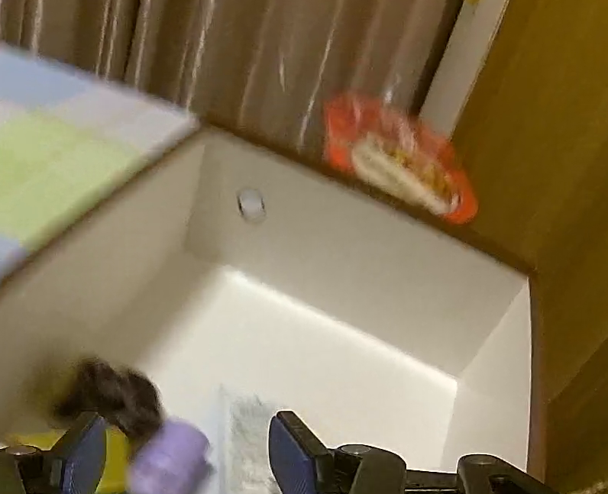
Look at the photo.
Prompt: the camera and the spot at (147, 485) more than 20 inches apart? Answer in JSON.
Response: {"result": false}

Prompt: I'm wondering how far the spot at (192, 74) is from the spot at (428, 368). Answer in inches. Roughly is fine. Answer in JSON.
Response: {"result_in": 50}

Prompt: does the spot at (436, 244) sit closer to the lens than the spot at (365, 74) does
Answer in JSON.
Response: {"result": true}

